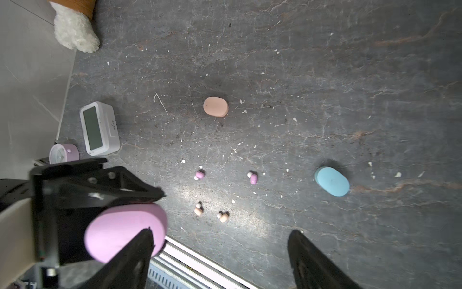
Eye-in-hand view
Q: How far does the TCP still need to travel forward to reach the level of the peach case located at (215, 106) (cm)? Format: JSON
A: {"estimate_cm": 31.4}
